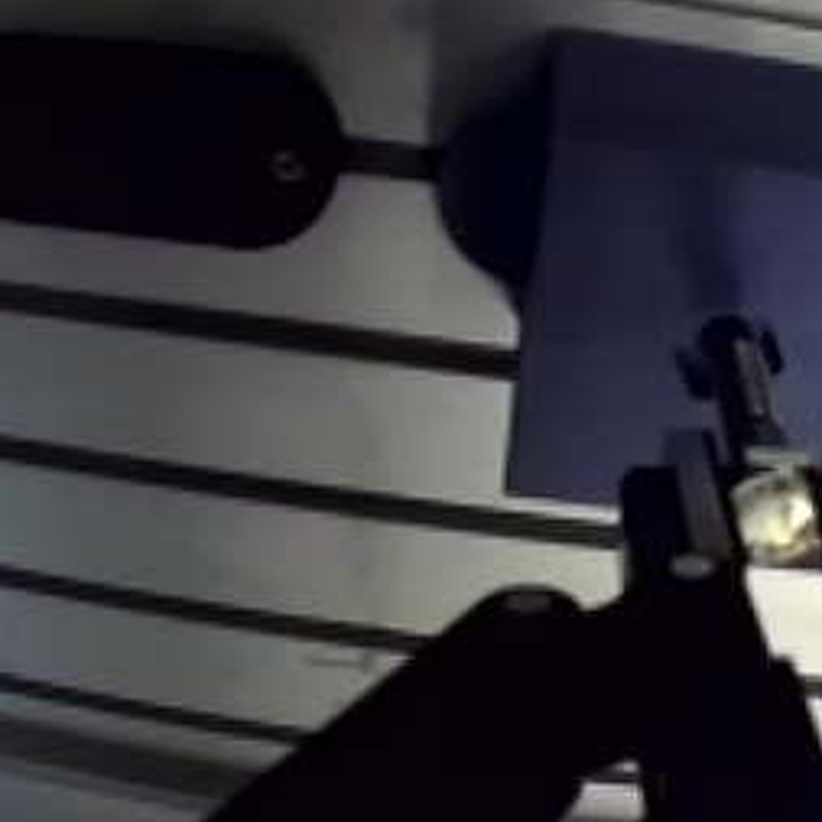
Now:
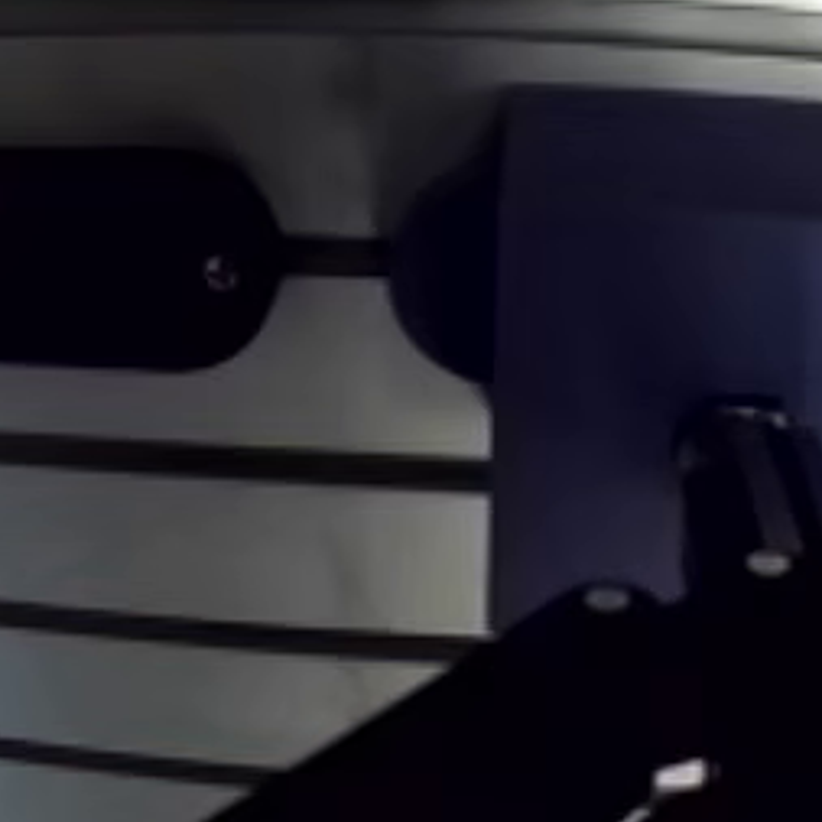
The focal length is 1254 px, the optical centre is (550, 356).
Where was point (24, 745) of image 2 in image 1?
[49, 580]
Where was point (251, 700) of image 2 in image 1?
[267, 549]
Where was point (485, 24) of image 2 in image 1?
out of view
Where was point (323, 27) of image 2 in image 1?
out of view
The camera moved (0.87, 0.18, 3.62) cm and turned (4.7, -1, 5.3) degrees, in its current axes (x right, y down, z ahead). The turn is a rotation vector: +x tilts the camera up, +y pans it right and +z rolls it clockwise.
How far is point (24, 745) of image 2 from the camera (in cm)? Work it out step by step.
In image 1: (49, 580)
Lens distortion: too large to triangulate
Estimated depth ~ 31.8 cm
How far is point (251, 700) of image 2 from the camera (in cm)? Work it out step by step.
In image 1: (267, 549)
Lens distortion: too large to triangulate
Estimated depth ~ 30.2 cm
